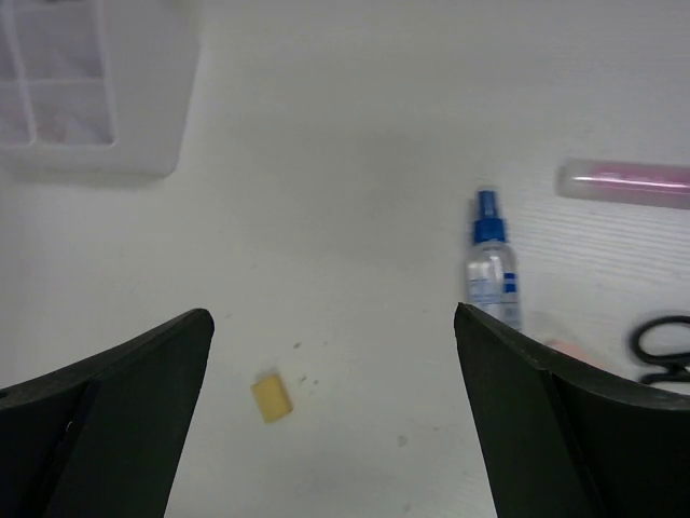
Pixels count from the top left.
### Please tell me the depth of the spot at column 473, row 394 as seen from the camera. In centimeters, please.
12.8 centimeters

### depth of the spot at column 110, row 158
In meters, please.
0.374 meters

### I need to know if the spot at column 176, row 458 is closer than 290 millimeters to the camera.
yes

